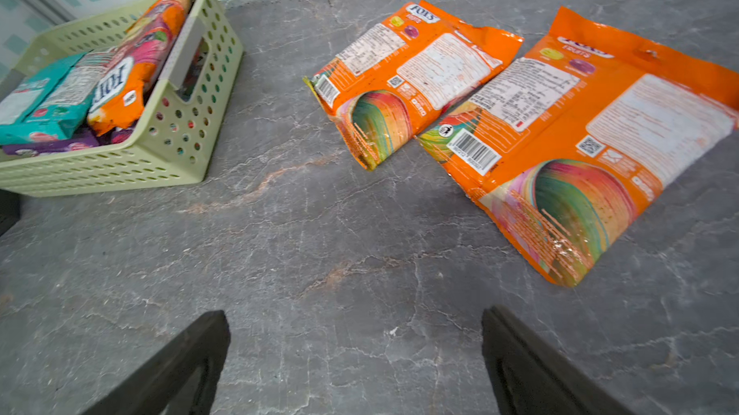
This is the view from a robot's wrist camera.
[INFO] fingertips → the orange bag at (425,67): 22.4 centimetres.
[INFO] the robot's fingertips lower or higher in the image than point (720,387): Higher.
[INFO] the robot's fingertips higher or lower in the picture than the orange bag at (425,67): Lower.
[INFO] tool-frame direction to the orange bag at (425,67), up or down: Up.
